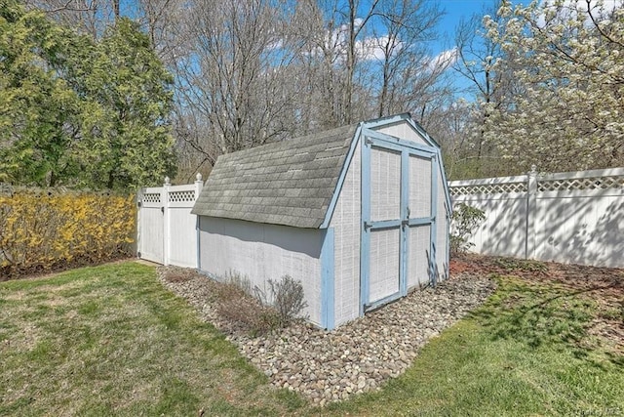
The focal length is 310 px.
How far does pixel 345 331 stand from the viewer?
154 inches

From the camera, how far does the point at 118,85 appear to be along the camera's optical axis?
8.76m

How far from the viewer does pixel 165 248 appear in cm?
811

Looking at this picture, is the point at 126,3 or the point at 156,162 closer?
the point at 156,162

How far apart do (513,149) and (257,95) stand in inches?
327

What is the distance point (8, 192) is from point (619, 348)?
1121 centimetres

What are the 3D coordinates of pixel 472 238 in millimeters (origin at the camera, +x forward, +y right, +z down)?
(8766, 4605, 868)

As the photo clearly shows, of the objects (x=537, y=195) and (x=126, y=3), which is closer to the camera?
(x=537, y=195)

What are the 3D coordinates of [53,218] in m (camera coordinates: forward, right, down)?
(7.38, -6.26, 0.24)

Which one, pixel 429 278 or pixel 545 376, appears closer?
pixel 545 376

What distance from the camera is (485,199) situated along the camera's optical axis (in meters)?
8.47

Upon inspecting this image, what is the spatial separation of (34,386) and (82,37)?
9.14m

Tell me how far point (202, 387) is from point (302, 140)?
3.70 meters

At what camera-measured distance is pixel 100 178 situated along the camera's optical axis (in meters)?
8.95

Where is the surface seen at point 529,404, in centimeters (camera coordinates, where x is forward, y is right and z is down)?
(260, 185, 167)

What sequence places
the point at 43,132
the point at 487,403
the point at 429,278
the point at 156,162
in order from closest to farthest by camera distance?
the point at 487,403 → the point at 429,278 → the point at 43,132 → the point at 156,162

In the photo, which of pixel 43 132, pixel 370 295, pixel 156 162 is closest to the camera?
pixel 370 295

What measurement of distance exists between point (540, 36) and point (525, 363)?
5.28 meters

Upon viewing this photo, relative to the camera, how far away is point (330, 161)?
4.13 meters

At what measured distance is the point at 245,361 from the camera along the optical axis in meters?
3.42

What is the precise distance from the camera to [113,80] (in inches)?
342

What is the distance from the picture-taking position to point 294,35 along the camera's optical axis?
11.5 m

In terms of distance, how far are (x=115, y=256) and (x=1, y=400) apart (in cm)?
667
